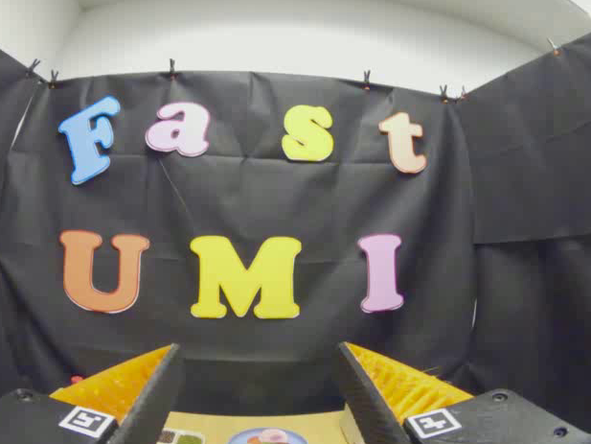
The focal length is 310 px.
### Does the surface at (88,31) lie beyond 3 meters of the camera? Yes or no?
No.

### Where along the depth axis is the surface at (300,145), counting from the camera (metres)? Leave out the unit.
1.153

### The surface at (157,77) is how far from the camera (metres)? Leave out the unit.
1.104

### the surface at (302,45) or the surface at (209,232) nearer to camera
surface at (209,232)

### what depth is the surface at (297,78) at
Answer in metres. Leave out the unit.
1.240

### Let me know the depth of the surface at (241,198). Answer in metres. Leave out the unit.
1.040

### Give an estimate of the distance between the surface at (302,45) and the surface at (297,78). Answer in metres. Leave out the unit.
0.631

